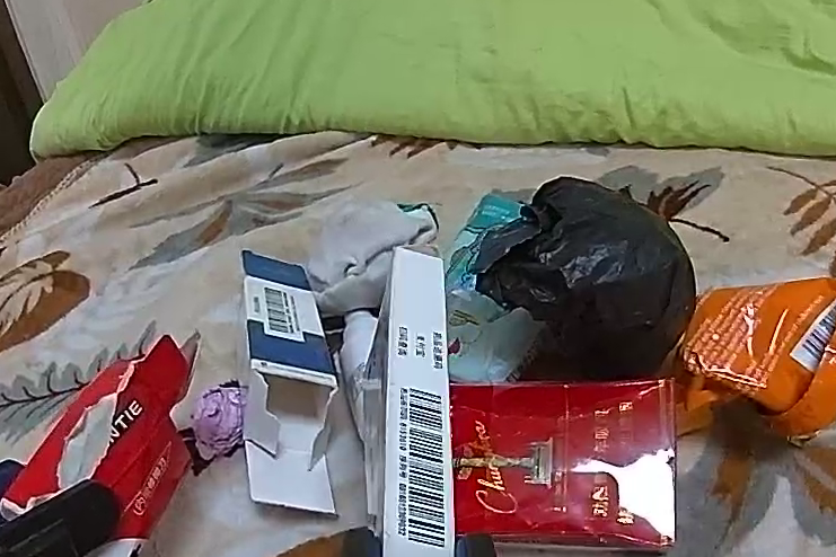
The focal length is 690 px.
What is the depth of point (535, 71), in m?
0.455
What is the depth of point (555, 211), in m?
0.208
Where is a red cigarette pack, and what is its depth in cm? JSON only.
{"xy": [569, 479], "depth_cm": 21.1}
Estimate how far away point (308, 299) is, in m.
0.289
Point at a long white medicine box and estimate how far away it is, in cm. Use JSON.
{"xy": [420, 429], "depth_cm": 14.5}
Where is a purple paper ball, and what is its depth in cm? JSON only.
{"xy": [222, 417], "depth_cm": 27.9}
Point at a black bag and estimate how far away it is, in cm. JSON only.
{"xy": [580, 282], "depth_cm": 19.1}
